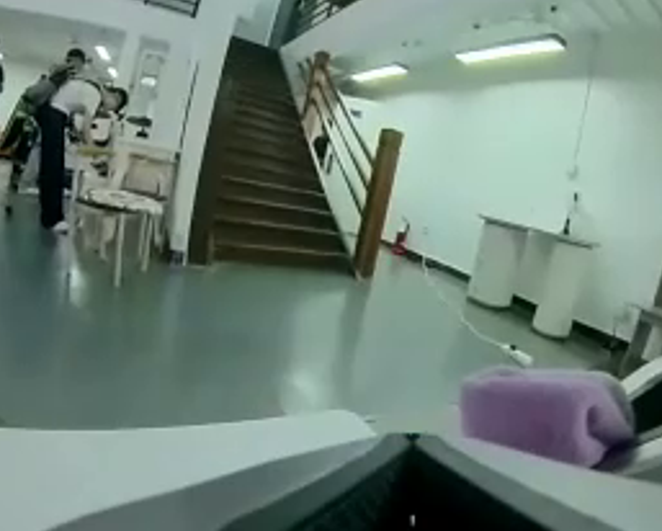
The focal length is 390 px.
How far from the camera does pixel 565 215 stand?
2.80m

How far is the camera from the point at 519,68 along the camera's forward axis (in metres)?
3.19

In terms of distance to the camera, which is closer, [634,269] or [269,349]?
[269,349]

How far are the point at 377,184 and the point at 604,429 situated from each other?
10.360 ft

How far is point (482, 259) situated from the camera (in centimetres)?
309.4

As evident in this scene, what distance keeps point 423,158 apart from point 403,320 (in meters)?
2.36

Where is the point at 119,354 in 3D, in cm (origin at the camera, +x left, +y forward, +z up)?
(86.3, 152.8, -36.2)

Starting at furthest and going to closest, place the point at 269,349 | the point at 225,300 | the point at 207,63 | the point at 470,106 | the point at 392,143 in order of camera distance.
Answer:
1. the point at 470,106
2. the point at 392,143
3. the point at 207,63
4. the point at 225,300
5. the point at 269,349

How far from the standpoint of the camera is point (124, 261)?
8.237 feet

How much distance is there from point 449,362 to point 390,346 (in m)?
0.33

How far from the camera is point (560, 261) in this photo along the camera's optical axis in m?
2.45

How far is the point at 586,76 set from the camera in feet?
8.66

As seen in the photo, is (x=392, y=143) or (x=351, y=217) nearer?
(x=392, y=143)

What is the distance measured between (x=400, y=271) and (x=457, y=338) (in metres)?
1.48

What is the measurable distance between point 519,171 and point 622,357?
1.84m

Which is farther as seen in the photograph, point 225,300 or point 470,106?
point 470,106

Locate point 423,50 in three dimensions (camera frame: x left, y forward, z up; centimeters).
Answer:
(-99.0, 394.6, 245.9)

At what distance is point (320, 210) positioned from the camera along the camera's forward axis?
12.348 feet

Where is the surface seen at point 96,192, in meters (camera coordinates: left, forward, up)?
(1.308, 2.041, 0.386)

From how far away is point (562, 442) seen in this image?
10.8 centimetres

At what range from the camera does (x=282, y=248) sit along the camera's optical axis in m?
3.20

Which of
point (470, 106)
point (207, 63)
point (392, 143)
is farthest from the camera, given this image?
point (470, 106)

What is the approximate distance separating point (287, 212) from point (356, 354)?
1914mm
